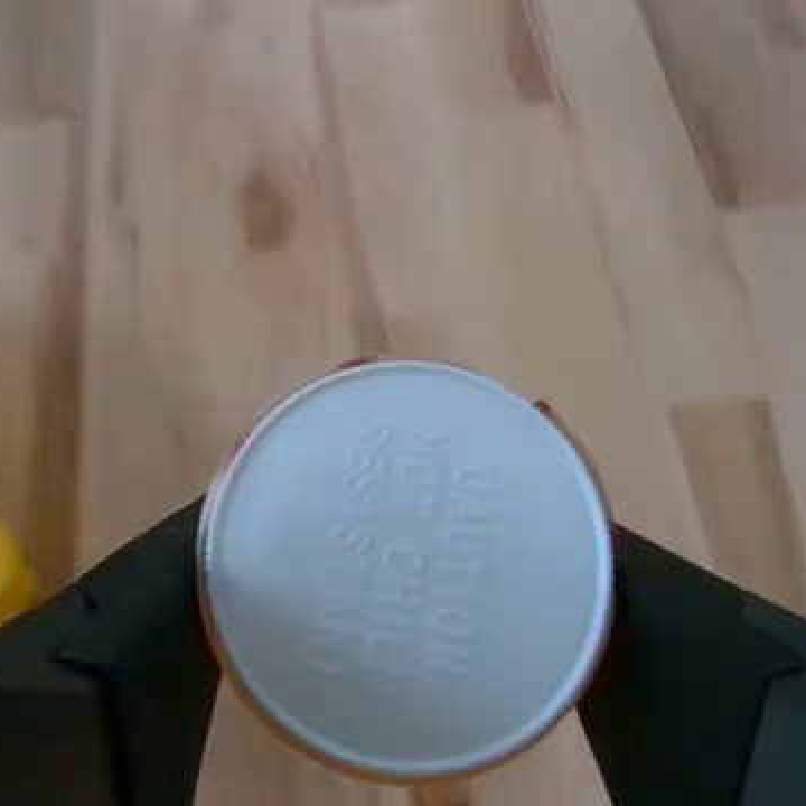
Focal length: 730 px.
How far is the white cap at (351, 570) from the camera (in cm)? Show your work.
Real span ≈ 4.3 cm
Endpoints: (202, 570), (610, 570)
Span in pixels = 610 - 202 = 408 px
Distance = focal length * real span / span in pixels = 730 * 4.3 / 408 = 7.7 cm
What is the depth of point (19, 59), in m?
0.289
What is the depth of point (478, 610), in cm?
7.5
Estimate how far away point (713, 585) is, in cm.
7.6
